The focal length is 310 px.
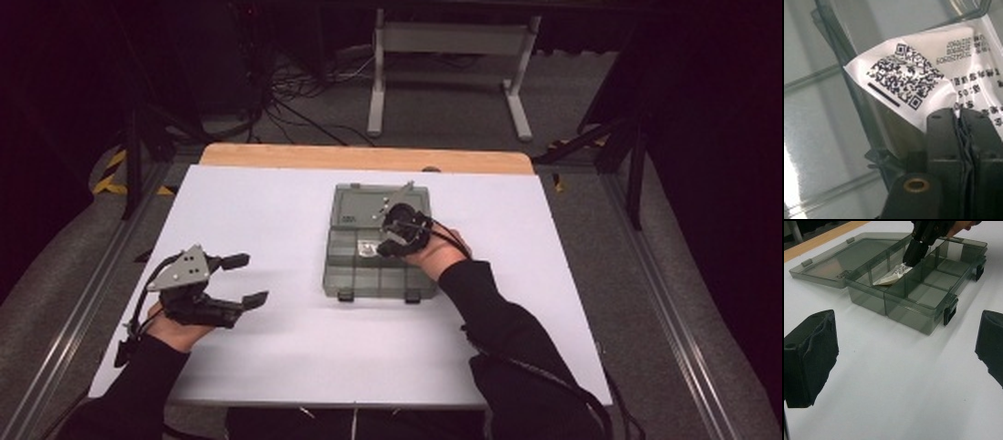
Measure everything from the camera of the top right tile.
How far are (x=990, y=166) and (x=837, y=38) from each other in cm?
9.4

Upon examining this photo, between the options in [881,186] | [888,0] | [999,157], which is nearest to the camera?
[999,157]

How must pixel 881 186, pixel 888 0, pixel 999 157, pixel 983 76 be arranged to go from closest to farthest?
pixel 999 157 < pixel 983 76 < pixel 881 186 < pixel 888 0

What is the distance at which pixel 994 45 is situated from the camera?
12.8 centimetres

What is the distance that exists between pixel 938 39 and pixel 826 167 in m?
0.069

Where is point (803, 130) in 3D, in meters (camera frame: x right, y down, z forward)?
(-0.036, 0.009, 0.133)

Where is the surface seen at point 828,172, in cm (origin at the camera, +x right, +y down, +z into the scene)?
(-2.5, 2.5, 12.7)

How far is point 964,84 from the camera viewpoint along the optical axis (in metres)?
0.093

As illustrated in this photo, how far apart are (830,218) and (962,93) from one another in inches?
2.78

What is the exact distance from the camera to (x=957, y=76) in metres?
0.092

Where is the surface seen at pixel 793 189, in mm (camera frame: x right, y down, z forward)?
(-39, 32, 128)

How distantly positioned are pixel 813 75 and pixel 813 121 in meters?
0.020

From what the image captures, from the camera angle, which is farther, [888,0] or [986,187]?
[888,0]

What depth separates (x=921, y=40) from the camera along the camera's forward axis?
0.091 meters

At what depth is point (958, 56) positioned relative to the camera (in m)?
0.093

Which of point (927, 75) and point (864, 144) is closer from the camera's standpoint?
point (927, 75)

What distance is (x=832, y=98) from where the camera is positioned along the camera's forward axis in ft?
0.442

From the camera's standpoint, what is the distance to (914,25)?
0.457ft

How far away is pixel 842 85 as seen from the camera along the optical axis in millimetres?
136

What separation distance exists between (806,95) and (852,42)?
30 mm

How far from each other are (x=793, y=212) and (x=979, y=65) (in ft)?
0.293

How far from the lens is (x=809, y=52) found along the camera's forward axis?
0.142 m
